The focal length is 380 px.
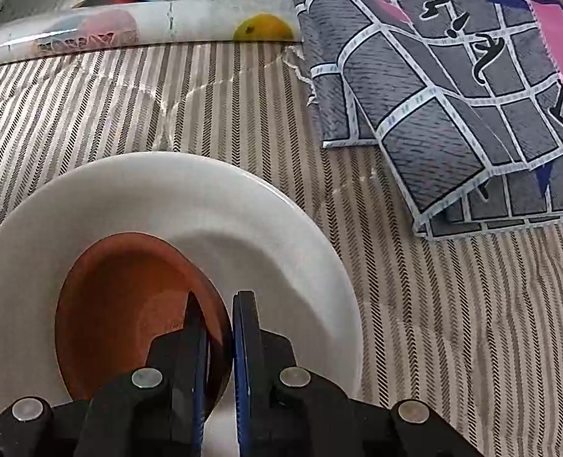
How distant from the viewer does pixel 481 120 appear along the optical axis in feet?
0.548

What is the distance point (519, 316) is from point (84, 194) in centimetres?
21.4

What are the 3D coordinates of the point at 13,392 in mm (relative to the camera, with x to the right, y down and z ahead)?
(-82, 54, 91)

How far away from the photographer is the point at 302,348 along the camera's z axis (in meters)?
0.116

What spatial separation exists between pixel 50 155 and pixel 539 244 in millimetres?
295

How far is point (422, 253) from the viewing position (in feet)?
0.603

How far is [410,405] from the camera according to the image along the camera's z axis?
0.071 metres

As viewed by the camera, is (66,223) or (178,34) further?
(178,34)

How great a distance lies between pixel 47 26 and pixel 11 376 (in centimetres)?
23.1

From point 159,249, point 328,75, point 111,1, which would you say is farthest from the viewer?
point 111,1

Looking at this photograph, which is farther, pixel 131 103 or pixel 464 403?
pixel 131 103

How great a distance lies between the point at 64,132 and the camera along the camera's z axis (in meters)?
0.194

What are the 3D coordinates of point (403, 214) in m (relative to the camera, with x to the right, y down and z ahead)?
(0.064, -0.007, 0.193)

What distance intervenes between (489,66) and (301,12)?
0.396 ft

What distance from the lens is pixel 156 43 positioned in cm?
22.9

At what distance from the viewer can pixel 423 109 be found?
0.149 metres

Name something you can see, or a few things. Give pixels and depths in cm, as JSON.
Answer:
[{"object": "striped cloth", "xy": [494, 373], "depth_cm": 16.1}, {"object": "white plate", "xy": [276, 230], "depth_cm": 12.1}, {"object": "brown saucer", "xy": [126, 310], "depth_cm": 11.7}]

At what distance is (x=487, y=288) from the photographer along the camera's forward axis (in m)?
0.179
